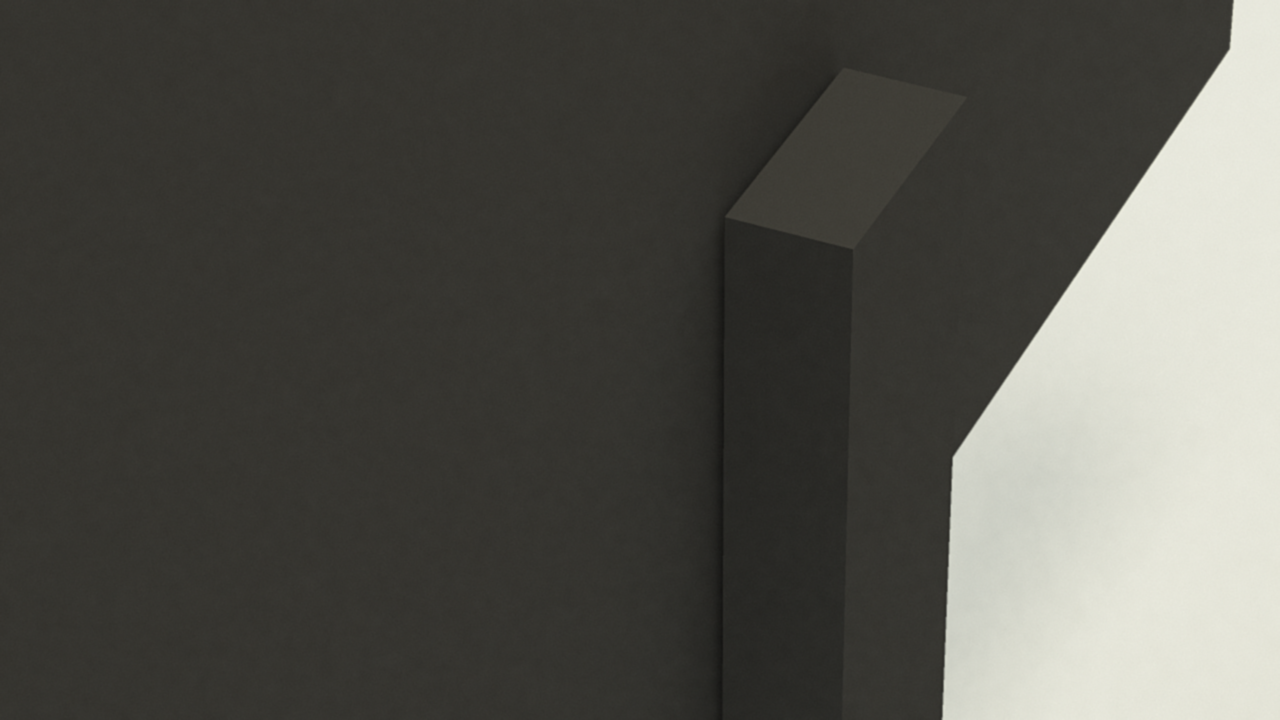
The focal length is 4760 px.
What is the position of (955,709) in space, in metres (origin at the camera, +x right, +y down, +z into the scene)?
(0.078, 0.086, 1.178)

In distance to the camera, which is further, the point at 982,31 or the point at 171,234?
the point at 982,31

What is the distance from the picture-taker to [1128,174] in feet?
3.632

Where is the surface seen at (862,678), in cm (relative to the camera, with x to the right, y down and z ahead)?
(4.3, 6.1, 91.7)

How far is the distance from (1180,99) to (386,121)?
45.3cm

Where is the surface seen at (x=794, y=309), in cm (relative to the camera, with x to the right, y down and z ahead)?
(2.8, -0.9, 86.1)

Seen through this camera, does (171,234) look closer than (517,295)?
Yes

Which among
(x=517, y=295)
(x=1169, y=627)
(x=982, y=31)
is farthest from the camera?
(x=1169, y=627)

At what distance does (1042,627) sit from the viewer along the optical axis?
1.204m

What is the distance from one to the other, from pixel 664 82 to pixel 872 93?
8.3 centimetres

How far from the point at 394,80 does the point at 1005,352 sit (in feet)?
1.178

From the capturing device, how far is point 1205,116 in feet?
4.581

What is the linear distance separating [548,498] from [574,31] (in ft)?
0.286

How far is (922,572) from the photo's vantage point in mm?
937

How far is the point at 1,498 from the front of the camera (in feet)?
2.062

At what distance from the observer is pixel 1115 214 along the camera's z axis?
1105 mm

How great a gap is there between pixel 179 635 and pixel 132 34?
102 mm

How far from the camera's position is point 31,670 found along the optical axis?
0.649 meters

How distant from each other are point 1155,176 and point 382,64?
69.0 centimetres

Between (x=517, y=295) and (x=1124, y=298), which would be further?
(x=1124, y=298)

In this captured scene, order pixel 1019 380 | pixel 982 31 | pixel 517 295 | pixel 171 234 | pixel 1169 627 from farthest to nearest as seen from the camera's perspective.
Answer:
pixel 1019 380 > pixel 1169 627 > pixel 982 31 > pixel 517 295 > pixel 171 234

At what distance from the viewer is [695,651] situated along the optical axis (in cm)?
90.4

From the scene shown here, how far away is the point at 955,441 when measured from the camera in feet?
3.380
